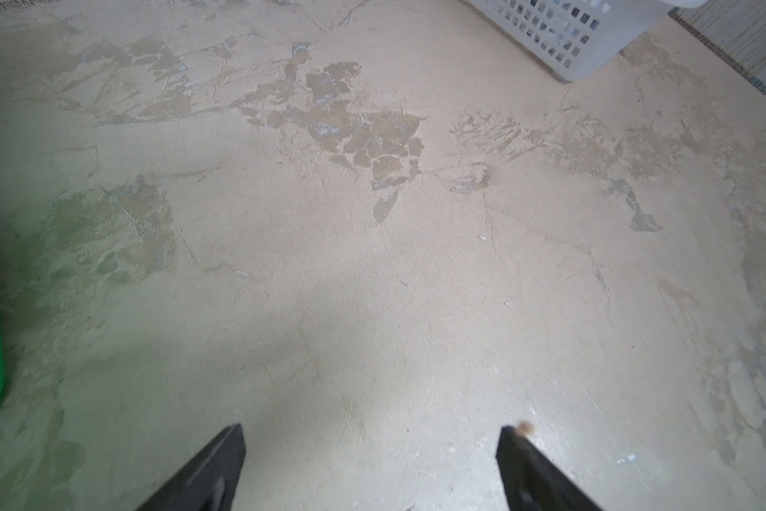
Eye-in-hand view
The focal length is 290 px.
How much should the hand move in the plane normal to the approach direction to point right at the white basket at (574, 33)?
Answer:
right by 8.2 in / up by 5.4 in
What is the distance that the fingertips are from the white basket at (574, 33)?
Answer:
approx. 14.8 in
